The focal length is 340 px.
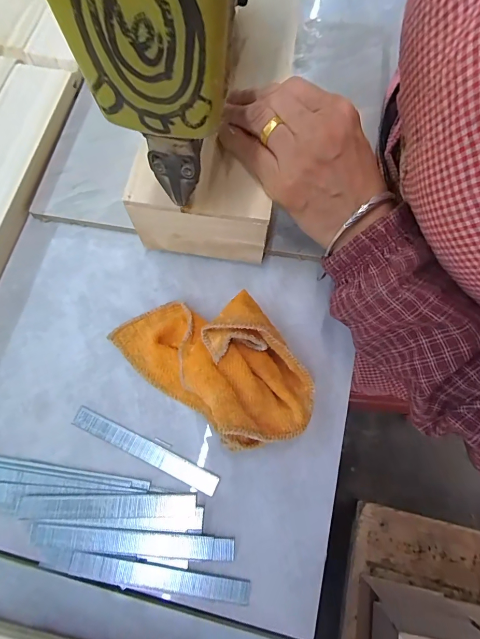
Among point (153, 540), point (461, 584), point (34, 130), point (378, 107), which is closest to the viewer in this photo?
point (153, 540)

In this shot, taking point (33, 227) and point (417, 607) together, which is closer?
point (33, 227)

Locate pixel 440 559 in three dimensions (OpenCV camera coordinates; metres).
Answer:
(0.257, 0.308, 0.437)

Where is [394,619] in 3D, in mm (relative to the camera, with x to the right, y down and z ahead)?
(152, 296, 335)

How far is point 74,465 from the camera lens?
24.2 centimetres

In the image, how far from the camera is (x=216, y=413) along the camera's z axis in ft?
0.730

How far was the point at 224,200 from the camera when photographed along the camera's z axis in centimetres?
23.2

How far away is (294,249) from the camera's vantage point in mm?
292

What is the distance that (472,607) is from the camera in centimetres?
40.6

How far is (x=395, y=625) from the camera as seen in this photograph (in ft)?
1.062

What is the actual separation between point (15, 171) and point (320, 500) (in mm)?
363

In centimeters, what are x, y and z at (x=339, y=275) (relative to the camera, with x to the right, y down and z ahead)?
(6.9, -3.0, 23.5)

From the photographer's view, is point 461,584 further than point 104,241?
Yes

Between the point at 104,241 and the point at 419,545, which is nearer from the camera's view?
the point at 104,241

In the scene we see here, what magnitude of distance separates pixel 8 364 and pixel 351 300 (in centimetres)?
25.9

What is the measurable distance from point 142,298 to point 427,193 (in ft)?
0.705

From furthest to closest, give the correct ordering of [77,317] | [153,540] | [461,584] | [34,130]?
[461,584] > [34,130] > [77,317] > [153,540]

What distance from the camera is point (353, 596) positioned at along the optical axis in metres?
0.434

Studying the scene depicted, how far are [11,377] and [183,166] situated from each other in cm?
20.6

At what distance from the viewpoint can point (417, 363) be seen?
206mm

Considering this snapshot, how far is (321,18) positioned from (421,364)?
0.411 m

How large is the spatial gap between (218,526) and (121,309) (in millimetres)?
178

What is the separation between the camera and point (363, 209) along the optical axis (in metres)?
0.218
